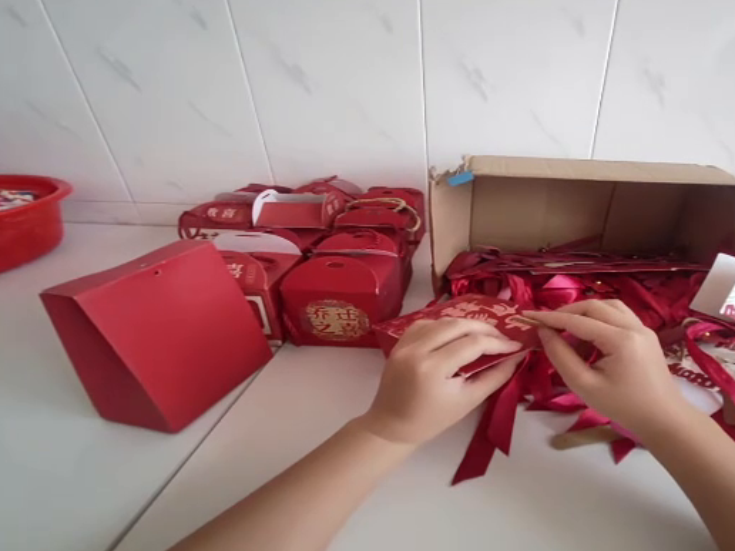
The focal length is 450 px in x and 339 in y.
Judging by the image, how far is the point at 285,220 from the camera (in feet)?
2.060

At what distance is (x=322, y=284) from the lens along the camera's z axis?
44.4 centimetres

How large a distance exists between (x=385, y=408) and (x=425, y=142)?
21.05 inches

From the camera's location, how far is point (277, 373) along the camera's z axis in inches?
18.25

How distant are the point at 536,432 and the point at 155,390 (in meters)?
0.284

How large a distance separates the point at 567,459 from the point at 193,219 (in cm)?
57.3

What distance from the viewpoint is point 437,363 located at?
282mm

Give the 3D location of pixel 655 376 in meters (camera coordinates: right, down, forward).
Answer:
(0.172, 0.083, 0.246)

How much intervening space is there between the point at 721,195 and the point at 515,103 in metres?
0.326

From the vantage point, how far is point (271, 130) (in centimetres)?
73.0

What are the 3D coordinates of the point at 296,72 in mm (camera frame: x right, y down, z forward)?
(-95, -379, 651)

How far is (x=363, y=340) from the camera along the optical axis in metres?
0.475

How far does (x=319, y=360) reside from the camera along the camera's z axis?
1.559 feet

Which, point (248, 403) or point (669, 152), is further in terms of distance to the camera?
point (669, 152)

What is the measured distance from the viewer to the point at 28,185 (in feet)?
2.686

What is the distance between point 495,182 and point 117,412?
474 millimetres

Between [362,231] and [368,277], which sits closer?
[368,277]

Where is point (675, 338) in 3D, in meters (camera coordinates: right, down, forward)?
(0.295, 0.085, 0.386)

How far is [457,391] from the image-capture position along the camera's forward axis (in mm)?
297

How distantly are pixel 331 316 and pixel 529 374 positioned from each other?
0.198m
